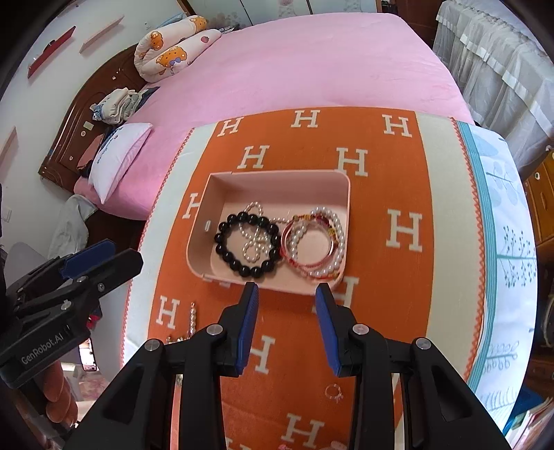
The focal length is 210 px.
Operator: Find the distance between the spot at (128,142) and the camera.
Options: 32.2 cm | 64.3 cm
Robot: 64.3 cm
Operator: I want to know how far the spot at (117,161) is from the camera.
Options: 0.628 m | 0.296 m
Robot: 0.628 m
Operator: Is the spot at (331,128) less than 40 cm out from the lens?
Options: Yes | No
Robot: Yes
